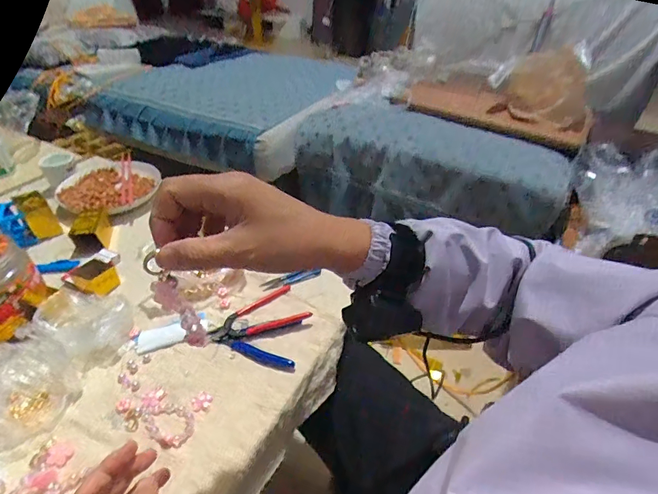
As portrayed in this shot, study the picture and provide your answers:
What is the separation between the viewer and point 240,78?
152.6 centimetres

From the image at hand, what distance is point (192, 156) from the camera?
1355mm

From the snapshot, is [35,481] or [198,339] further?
[35,481]

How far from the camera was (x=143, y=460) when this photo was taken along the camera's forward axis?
328 mm

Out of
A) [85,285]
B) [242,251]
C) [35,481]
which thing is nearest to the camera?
[242,251]

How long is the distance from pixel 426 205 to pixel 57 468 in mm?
1141

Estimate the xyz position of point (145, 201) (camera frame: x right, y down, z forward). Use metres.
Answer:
(-0.359, -0.088, 0.760)

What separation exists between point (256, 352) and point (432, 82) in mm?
1545

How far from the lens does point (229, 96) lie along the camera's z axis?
1.430 m

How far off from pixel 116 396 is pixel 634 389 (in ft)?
1.640

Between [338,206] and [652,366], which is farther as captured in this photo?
[338,206]

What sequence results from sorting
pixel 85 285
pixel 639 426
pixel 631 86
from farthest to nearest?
pixel 631 86
pixel 85 285
pixel 639 426

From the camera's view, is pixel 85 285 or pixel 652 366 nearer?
pixel 652 366

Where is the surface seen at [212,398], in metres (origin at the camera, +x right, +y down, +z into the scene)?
(-0.139, 0.182, 0.465)

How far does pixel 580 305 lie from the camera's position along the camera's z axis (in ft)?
0.905

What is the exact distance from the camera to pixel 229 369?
497 millimetres

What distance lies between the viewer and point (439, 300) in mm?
326

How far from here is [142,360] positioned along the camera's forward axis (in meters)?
0.505

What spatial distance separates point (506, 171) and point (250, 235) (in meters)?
1.061

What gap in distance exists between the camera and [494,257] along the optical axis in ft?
1.110

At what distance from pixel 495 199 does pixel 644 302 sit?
1083 millimetres

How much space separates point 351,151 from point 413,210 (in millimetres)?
303

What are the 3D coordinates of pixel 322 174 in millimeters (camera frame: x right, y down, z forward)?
(-22, -247, 1331)
